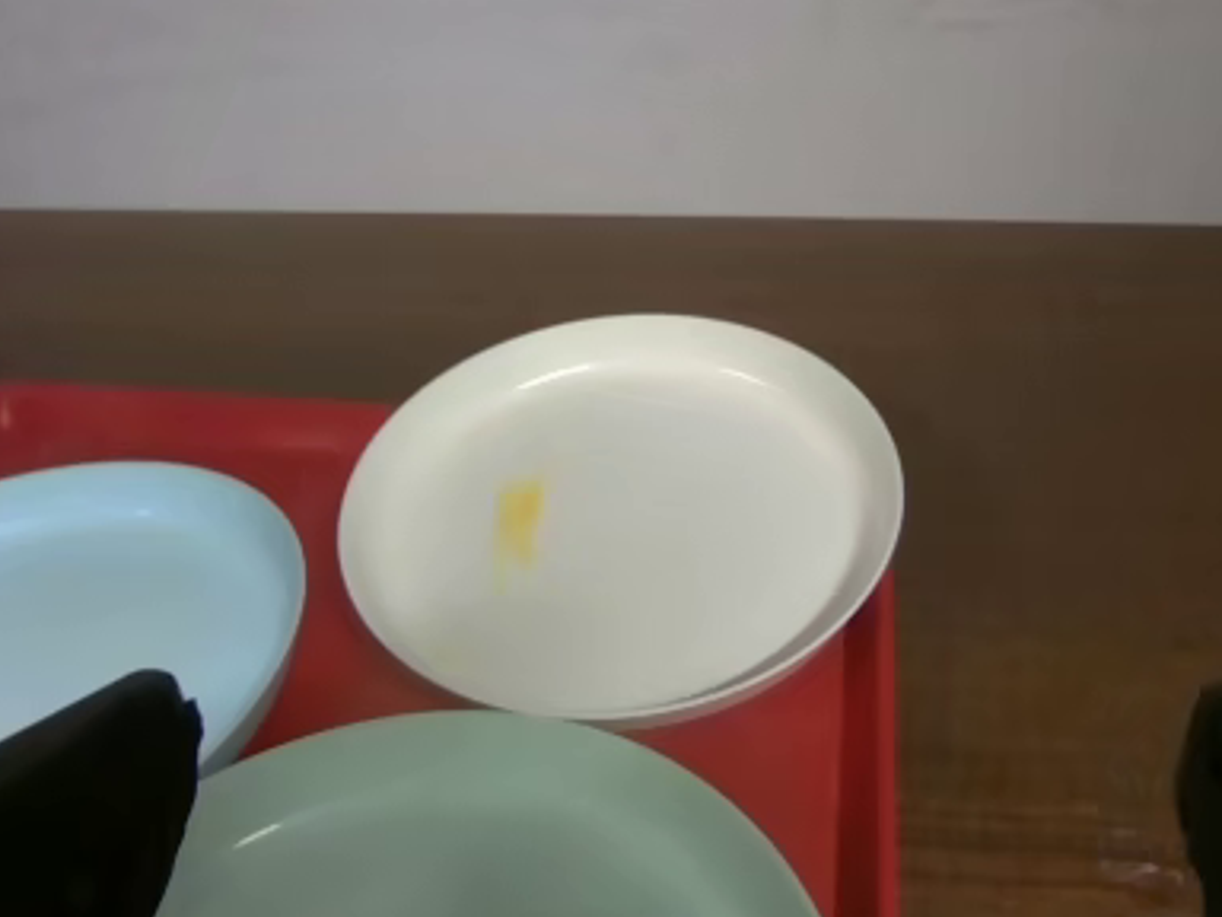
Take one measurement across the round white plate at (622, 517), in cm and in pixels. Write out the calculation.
True size ≈ 18.3 cm
Edges: (342, 518), (898, 518)
Apparent size = 898 - 342 = 556 px
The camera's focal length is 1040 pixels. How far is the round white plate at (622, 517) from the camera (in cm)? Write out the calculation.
Distance = focal length × true size / apparent size = 1040 × 18.3 / 556 = 34.2 cm
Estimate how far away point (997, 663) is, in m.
0.318
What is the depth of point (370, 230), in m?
0.630
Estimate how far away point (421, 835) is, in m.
0.265
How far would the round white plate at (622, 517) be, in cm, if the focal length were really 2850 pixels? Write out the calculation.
Distance = focal length × true size / apparent size = 2850 × 18.3 / 556 = 93.8 cm
